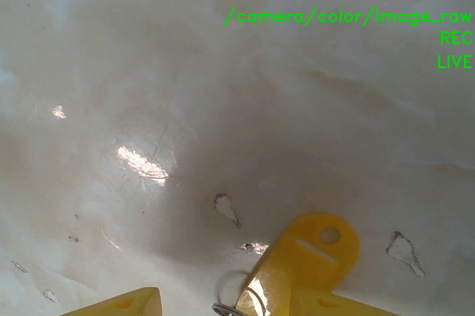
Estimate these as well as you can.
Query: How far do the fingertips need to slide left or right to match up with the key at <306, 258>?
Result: Right: 2.4 cm.
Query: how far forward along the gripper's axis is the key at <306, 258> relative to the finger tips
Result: 0.7 cm.
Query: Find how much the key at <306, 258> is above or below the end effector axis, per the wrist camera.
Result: Up: 1.0 cm.
